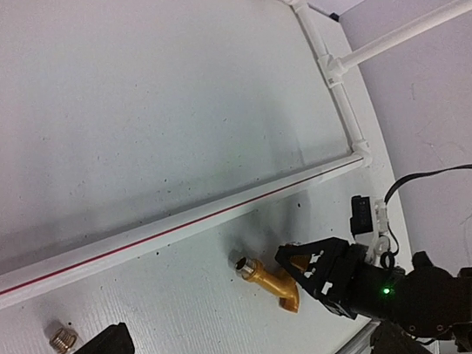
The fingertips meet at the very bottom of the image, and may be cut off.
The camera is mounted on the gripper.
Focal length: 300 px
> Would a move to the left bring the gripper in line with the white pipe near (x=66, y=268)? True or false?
True
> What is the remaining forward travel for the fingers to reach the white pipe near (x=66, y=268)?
0.099 m in the pointing direction.
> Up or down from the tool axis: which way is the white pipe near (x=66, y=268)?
Go down.
